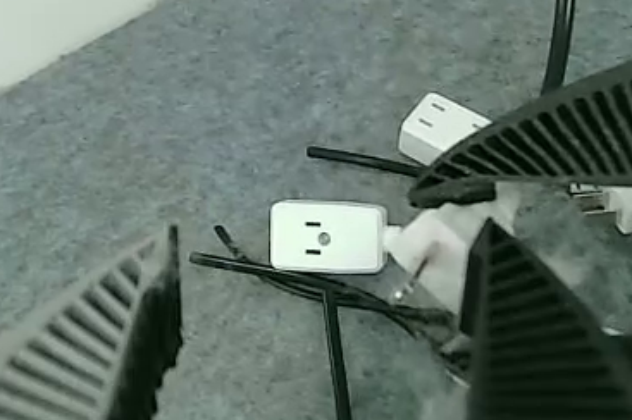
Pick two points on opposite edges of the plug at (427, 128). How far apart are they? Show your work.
Physical size: about 3.7 cm
Opposite edges: (398, 149), (462, 105)
Size in pixels = sqrt((462 - 398)^2 + (149 - 105)^2) = 78 px
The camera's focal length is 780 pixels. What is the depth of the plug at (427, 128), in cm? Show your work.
Depth = focal length * physical size / size in pixels = 780 * 3.7 / 78 = 37.0 cm
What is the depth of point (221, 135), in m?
0.425
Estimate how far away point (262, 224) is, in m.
0.375
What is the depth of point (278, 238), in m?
0.339
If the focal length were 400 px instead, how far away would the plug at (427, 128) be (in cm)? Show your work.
Depth = focal length * physical size / size in pixels = 400 * 3.7 / 78 = 19.0 cm
